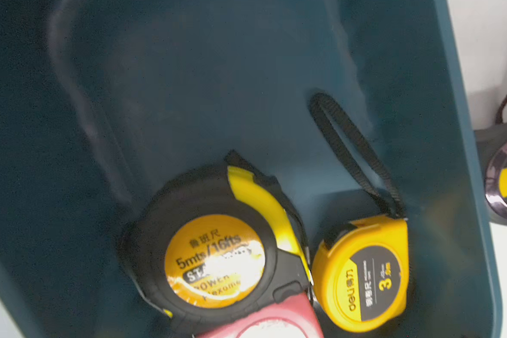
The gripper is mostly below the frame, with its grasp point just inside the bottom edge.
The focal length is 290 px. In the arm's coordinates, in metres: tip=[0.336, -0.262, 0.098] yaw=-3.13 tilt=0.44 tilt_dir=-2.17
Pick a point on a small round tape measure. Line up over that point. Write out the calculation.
Small round tape measure: pixel (212, 252)
Going straight down, the gripper lands at: (269, 265)
Error right in the picture ~ -0.028 m
Error up in the picture ~ 0.008 m
Picture right, in the arm's axes = (cos(yaw), sin(yaw)) = (cos(-3.13), sin(-3.13)) = (-1.000, -0.012)
Picture up, in the arm's axes = (-sin(yaw), cos(yaw)) = (0.012, -1.000)
Move = error right * picture right + error up * picture up = -0.028 * (-1.000, -0.012) + 0.008 * (0.012, -1.000) = (0.028, -0.008) m
New position = tip + move = (0.336, -0.262) + (0.028, -0.008) = (0.364, -0.270) m
Distance to move = sqrt(0.028**2 + (-0.008)**2) = 0.029 m
Lined up to begin with (within 0.02 m)? 0.029 >= 0.02, so no
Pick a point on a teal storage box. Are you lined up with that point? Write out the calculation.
Teal storage box: pixel (98, 45)
Going straight down, the gripper lands at: (269, 265)
Error right in the picture ~ -0.079 m
Error up in the picture ~ 0.104 m
Picture right, in the arm's axes = (cos(yaw), sin(yaw)) = (cos(-3.13), sin(-3.13)) = (-1.000, -0.012)
Picture up, in the arm's axes = (-sin(yaw), cos(yaw)) = (0.012, -1.000)
Move = error right * picture right + error up * picture up = -0.079 * (-1.000, -0.012) + 0.104 * (0.012, -1.000) = (0.080, -0.103) m
New position = tip + move = (0.336, -0.262) + (0.080, -0.103) = (0.416, -0.365) m
Distance to move = sqrt(0.080**2 + (-0.103)**2) = 0.130 m
Lined up (within 0.02 m)? 0.130 >= 0.02, so no
